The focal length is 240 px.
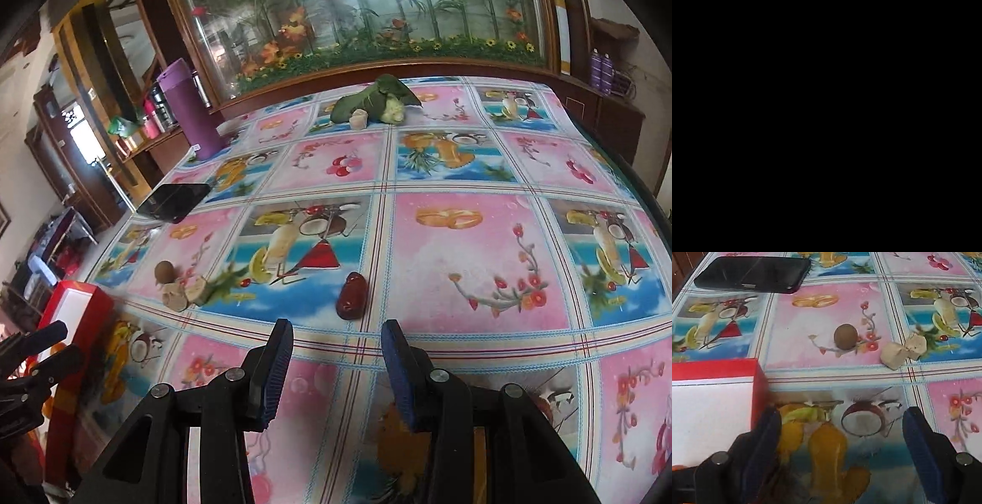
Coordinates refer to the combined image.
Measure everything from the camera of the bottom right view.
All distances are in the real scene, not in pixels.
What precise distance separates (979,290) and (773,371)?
0.285 metres

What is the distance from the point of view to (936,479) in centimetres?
7.2

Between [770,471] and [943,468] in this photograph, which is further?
[770,471]

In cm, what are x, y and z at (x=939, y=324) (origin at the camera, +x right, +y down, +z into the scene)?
(12.2, -5.6, 23.3)

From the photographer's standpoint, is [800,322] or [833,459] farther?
[800,322]

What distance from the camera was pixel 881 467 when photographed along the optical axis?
0.161 metres

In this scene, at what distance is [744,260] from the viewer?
1.030ft

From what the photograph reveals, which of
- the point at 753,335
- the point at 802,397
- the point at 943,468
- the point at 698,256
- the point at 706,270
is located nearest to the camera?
the point at 943,468

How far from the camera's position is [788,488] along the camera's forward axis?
0.514 ft

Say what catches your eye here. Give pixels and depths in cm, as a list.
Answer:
- brown fruit [846,336]: 21.2 cm
- fruit-patterned tabletop [922,268]: 29.5 cm

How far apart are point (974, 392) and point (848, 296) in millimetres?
175

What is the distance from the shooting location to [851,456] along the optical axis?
168 millimetres

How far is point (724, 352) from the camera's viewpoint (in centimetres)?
23.4

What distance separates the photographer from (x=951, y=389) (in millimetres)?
190

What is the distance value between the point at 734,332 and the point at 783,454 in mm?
149

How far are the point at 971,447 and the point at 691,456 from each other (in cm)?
21.7

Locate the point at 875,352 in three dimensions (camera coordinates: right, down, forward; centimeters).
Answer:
(4.5, -2.4, 22.0)

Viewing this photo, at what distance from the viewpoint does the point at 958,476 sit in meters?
0.070
